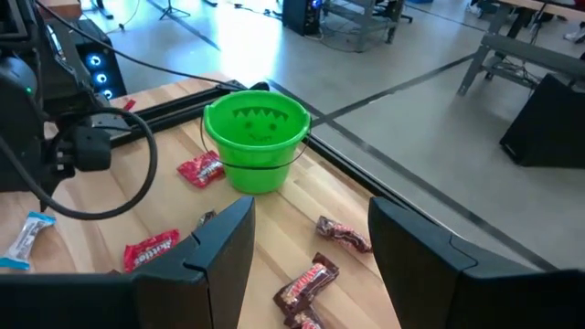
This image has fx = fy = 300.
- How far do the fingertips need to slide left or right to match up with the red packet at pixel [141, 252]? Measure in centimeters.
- Probably 22.4 cm to the left.
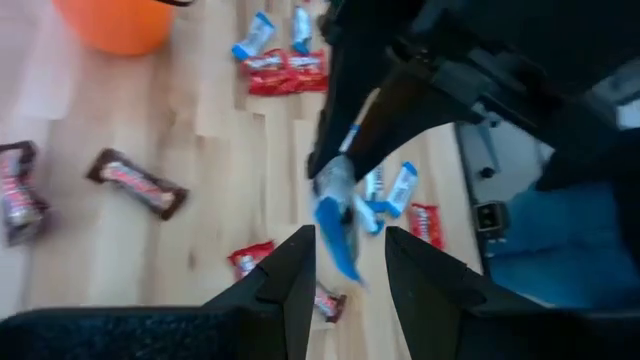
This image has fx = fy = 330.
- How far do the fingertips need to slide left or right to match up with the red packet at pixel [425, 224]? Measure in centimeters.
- Probably 14.5 cm to the right.
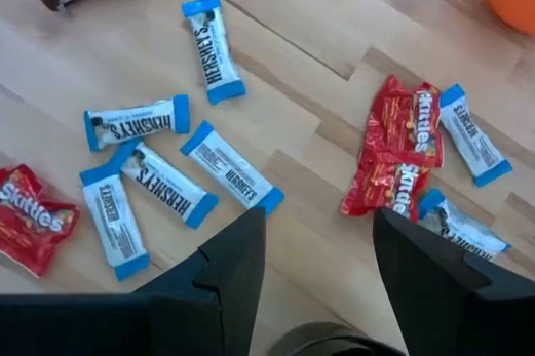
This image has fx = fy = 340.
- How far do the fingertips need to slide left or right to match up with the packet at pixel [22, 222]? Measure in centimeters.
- Probably 23.2 cm to the left.
